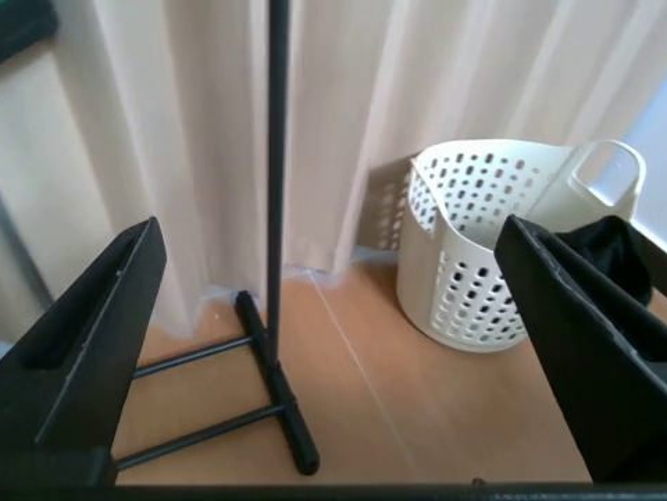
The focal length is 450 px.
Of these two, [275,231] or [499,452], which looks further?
[499,452]

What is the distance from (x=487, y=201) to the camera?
113.6 cm

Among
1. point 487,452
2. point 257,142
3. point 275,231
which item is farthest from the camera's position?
point 487,452

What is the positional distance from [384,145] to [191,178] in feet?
1.294

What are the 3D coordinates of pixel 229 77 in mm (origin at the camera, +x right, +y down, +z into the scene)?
(-153, -255, 655)

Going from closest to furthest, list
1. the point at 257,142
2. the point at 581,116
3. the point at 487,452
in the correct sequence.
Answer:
the point at 257,142 → the point at 487,452 → the point at 581,116

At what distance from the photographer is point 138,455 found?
30.36 inches

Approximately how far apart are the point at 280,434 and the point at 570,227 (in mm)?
755

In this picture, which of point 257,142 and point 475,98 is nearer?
point 257,142

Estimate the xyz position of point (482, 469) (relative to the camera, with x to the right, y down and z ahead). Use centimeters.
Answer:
(27.2, 40.1, 84.4)

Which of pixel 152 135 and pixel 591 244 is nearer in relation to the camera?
pixel 152 135

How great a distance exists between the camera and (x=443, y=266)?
0.838 metres

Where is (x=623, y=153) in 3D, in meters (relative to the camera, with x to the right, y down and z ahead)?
(0.749, -0.251, 1.220)

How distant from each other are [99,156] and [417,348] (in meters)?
0.742

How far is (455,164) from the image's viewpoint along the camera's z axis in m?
1.060

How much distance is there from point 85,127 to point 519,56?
791mm

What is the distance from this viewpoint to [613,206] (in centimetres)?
92.0

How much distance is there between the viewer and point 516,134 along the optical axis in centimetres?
104.5

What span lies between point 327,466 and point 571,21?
0.938 m

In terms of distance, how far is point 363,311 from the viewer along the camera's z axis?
3.535 feet

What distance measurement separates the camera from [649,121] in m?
1.159

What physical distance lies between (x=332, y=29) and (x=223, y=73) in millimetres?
190

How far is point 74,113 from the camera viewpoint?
0.630 meters
